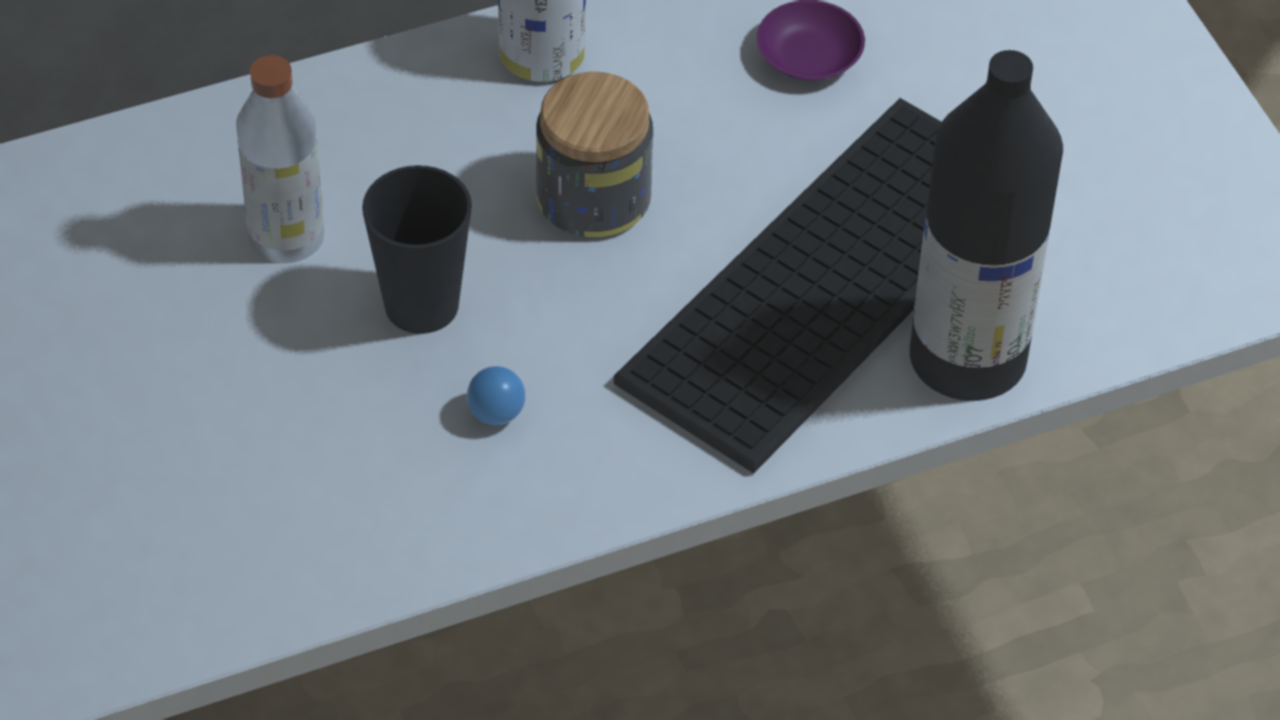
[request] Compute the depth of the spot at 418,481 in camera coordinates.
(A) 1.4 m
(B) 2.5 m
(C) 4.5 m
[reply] B
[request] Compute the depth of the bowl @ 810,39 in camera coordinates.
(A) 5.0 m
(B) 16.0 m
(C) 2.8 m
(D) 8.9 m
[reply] C
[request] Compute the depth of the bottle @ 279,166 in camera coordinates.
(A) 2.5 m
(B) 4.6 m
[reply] A
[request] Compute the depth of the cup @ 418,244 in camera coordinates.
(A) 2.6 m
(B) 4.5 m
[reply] A
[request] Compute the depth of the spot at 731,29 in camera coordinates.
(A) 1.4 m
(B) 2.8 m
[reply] B
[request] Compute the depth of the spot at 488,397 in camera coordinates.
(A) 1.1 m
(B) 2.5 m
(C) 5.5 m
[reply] B
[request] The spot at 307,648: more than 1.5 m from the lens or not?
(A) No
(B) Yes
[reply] B
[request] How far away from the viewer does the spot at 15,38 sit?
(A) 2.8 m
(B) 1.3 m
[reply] A
